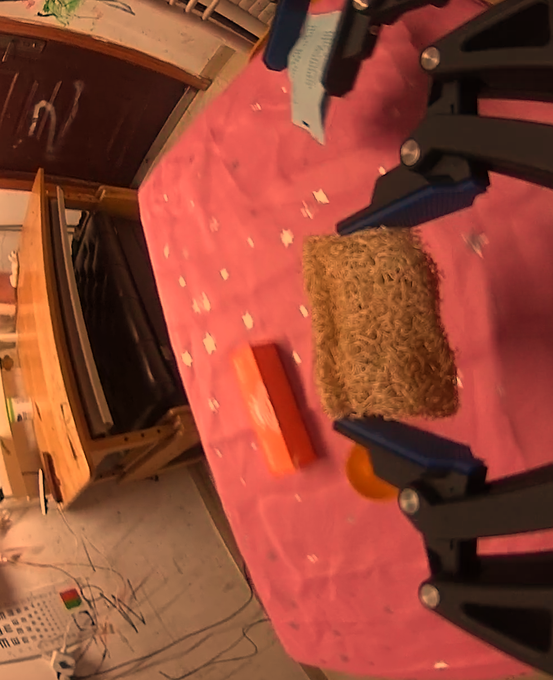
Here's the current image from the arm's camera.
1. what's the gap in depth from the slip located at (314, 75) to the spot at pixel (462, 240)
Approximately 36 mm
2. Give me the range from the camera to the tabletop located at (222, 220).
Approximately 280 mm
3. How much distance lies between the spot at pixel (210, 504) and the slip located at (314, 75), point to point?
Approximately 1626 mm
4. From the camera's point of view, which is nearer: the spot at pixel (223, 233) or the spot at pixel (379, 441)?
The spot at pixel (379, 441)
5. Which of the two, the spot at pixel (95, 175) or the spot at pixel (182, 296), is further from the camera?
The spot at pixel (95, 175)
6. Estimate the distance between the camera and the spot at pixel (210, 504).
Approximately 1449 mm
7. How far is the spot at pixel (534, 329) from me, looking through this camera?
Approximately 139 mm
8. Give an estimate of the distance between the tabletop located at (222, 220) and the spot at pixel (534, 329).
Approximately 247 mm
